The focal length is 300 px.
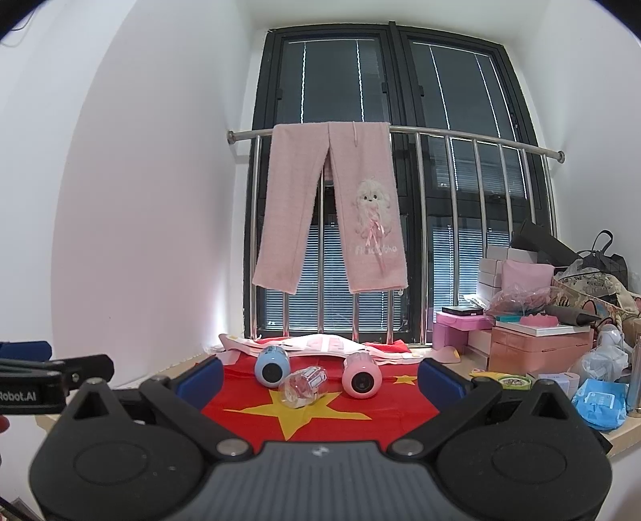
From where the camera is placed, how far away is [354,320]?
3.559ft

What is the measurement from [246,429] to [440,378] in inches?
15.43

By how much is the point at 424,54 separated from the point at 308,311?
149.0 centimetres

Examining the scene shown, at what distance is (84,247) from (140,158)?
10.75 inches

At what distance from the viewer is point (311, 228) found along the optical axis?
3.630 feet

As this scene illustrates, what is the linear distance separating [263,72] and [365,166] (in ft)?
2.769

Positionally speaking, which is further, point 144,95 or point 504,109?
point 504,109

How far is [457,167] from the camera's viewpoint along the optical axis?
1.088 m

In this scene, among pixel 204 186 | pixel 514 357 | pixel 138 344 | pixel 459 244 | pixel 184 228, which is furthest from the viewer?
pixel 459 244

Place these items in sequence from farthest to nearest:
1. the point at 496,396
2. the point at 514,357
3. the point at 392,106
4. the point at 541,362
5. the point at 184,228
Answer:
1. the point at 392,106
2. the point at 184,228
3. the point at 514,357
4. the point at 541,362
5. the point at 496,396

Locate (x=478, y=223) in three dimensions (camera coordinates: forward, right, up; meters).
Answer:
(1.070, 0.629, 0.268)

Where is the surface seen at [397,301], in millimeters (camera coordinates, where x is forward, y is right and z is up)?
(1130, 285, -43)

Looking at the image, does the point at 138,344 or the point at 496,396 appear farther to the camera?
the point at 138,344

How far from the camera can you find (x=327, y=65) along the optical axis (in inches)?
48.03

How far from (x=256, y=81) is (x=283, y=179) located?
0.710 m

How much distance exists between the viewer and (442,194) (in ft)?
3.627

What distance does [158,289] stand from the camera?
2.307 feet

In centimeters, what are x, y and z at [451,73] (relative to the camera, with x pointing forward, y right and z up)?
(116.3, 68.0, 115.3)

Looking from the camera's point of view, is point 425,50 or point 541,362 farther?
point 425,50

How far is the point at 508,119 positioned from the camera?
114.0cm

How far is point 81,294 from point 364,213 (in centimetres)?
85.7

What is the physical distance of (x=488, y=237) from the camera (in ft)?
3.500

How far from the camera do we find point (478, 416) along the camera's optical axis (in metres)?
0.068
